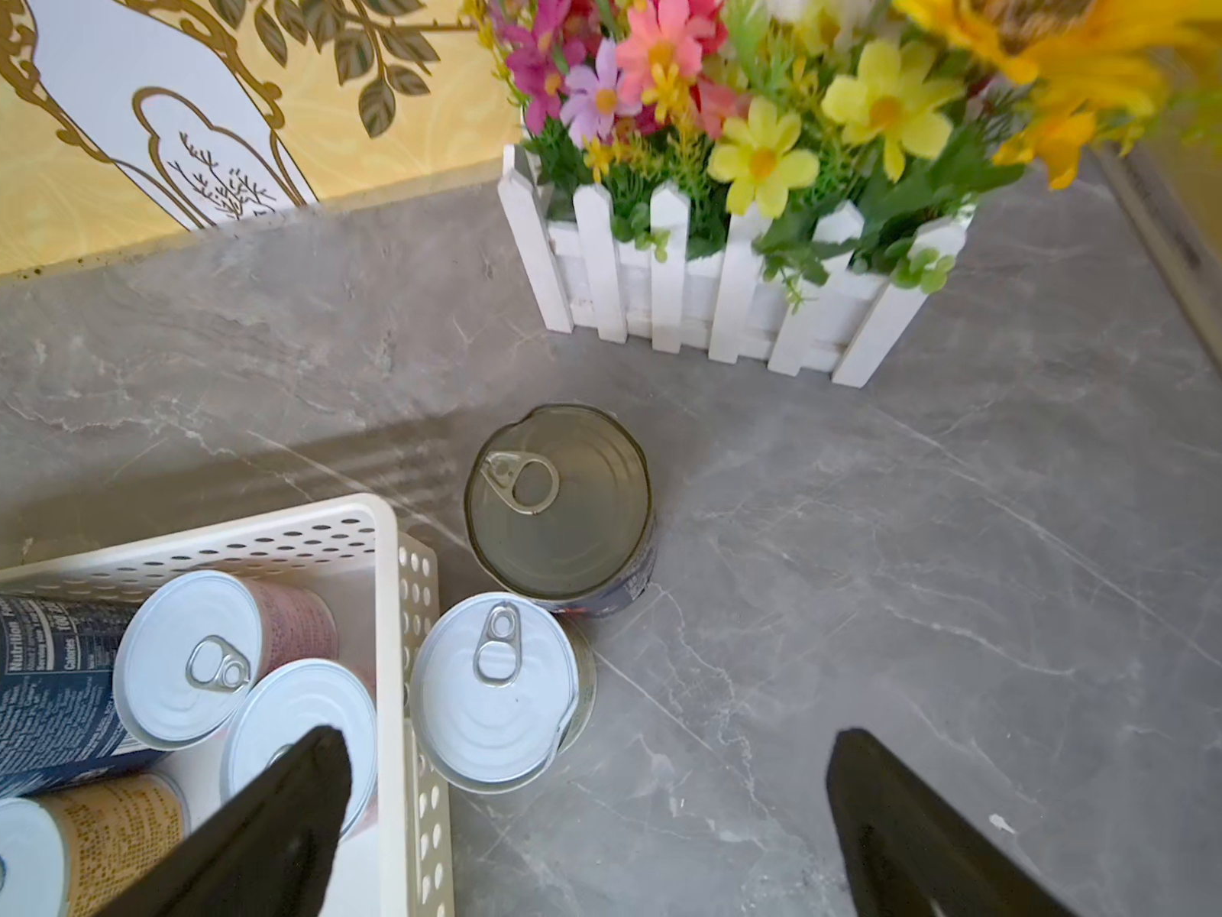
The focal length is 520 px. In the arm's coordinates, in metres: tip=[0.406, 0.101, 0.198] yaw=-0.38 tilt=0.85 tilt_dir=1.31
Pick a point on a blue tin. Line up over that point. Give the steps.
Blue tin: at (557, 501)
Spot straight below the gripper: (630, 709)
Offset right in the image: about -0.021 m
Offset up in the image: about 0.071 m
Image right, in the arm's axes = (cos(yaw), sin(yaw)) = (cos(-0.38), sin(-0.38)) = (0.929, -0.371)
Image up, in the arm's axes = (-sin(yaw), cos(yaw)) = (0.371, 0.929)
Move = offset right * image right + offset up * image up = -0.021 * (0.929, -0.371) + 0.071 * (0.371, 0.929) = (0.007, 0.074) m
New position = tip + move = (0.406, 0.101) + (0.007, 0.074) = (0.413, 0.175) m
Length of the move = sqrt(0.007^2 + 0.074^2) = 0.074 m
Already lined up (within 0.02 m)? 0.074 >= 0.02, so no
